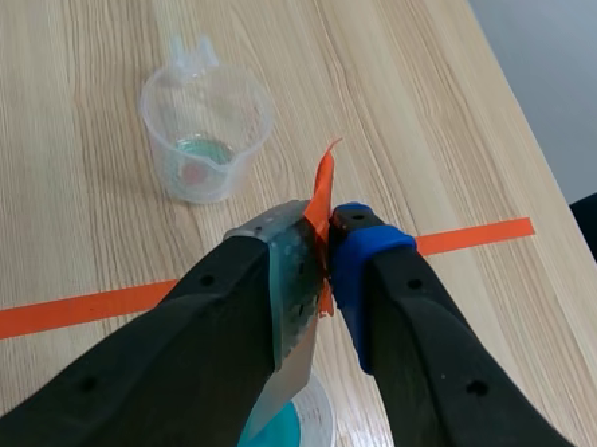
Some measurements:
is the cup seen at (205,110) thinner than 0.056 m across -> no
